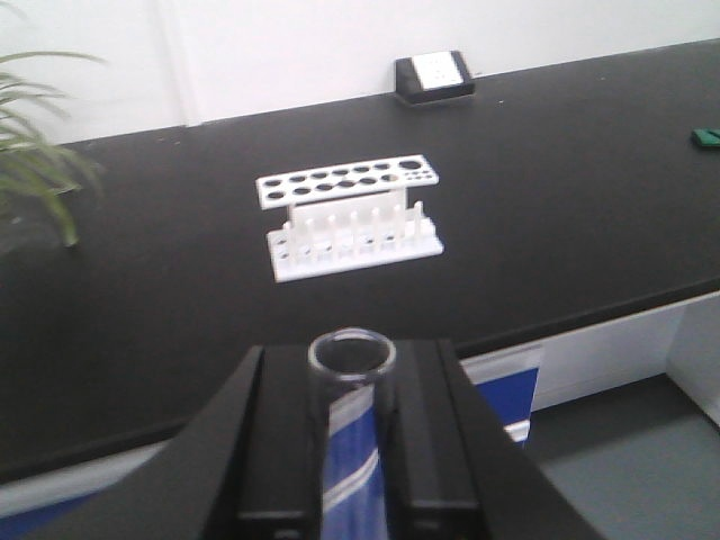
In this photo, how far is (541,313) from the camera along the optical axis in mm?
616

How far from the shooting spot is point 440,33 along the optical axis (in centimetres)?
117.1

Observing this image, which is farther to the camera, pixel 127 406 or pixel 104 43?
pixel 104 43

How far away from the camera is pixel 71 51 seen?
0.989 m

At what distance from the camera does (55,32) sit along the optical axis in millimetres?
966

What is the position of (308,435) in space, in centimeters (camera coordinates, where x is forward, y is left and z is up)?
(9.9, 0.7, -3.4)

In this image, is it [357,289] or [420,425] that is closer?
[420,425]

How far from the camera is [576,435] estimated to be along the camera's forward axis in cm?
137.9

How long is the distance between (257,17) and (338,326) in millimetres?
697

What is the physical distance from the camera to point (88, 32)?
98.0 centimetres

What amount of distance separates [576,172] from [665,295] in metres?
0.289

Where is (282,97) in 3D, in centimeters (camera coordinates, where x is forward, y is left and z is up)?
(114.6, 13.4, 30.8)

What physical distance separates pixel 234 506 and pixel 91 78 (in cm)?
110.0

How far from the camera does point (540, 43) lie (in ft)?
4.117

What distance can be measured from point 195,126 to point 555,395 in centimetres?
108.6

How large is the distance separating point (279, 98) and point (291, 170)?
0.282 metres

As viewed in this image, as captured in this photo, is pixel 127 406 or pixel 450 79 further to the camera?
pixel 450 79

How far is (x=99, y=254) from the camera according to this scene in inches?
29.75

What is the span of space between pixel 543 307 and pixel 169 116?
81.1 centimetres

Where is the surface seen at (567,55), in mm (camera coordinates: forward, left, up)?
(1294, -508, 442)

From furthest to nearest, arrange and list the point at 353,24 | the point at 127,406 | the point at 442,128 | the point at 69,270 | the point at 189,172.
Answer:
1. the point at 353,24
2. the point at 442,128
3. the point at 189,172
4. the point at 69,270
5. the point at 127,406

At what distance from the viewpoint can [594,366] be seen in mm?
1414

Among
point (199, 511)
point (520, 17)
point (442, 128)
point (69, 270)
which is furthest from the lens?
point (520, 17)
